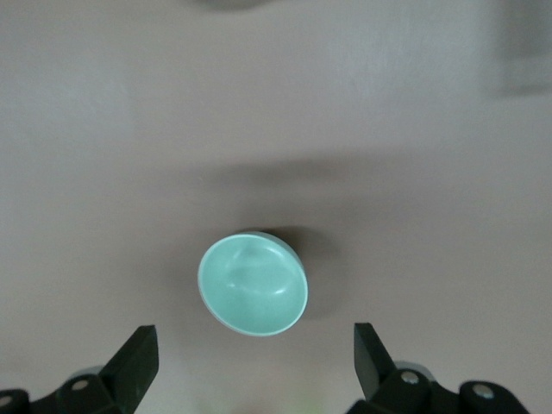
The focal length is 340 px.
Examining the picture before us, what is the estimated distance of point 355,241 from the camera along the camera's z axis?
0.406 meters

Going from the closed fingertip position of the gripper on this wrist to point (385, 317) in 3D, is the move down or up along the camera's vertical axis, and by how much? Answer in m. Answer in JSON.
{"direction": "down", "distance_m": 0.081}

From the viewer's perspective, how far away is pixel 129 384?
0.121 m

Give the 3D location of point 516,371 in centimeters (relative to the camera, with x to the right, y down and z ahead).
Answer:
(29.3, 20.1, 40.7)

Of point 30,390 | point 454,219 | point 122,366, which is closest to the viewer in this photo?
point 122,366

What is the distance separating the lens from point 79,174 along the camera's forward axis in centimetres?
46.6

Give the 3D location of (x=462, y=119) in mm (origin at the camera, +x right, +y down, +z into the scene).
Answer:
(191, -92, 342)

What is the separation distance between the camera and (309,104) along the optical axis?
14.65 inches

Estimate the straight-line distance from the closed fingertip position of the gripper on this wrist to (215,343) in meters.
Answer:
0.377

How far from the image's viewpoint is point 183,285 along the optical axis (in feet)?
1.582

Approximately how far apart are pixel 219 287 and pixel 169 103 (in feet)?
0.789

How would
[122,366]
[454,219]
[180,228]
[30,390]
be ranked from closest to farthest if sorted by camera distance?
[122,366], [454,219], [180,228], [30,390]

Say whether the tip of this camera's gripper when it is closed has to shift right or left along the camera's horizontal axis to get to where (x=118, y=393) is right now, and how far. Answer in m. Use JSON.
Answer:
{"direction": "left", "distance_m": 0.045}

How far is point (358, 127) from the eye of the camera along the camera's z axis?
0.367m

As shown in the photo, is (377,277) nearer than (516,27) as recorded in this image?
No

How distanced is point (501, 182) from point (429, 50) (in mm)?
157

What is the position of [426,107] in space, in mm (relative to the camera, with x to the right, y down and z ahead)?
(155, -106, 347)

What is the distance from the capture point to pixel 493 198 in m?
0.357

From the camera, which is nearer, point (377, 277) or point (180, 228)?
point (377, 277)

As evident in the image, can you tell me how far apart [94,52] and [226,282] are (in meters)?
0.333

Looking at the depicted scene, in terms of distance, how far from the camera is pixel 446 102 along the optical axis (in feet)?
1.119

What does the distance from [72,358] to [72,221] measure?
0.876ft

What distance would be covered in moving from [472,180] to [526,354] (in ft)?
0.750

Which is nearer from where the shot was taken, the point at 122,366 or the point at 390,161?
the point at 122,366

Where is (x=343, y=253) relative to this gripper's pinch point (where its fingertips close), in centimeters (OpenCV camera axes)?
(9.2, -0.4, 25.0)

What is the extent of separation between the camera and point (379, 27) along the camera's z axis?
1.100 ft

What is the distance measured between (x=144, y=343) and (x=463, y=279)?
37.4 centimetres
